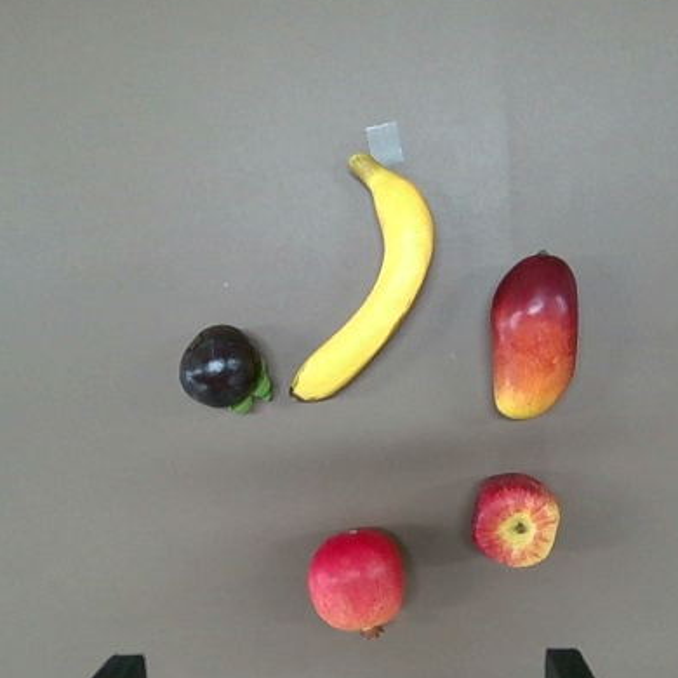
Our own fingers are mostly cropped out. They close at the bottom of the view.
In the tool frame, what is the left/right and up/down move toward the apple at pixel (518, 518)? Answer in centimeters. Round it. Move the gripper 10 centimeters right and 4 centimeters down.
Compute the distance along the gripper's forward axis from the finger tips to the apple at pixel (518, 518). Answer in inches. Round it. 13 inches.
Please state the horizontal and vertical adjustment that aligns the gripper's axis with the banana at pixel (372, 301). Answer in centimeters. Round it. 1 centimeter left; 11 centimeters up.
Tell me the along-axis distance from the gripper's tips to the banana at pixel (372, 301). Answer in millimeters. 340 millimeters.
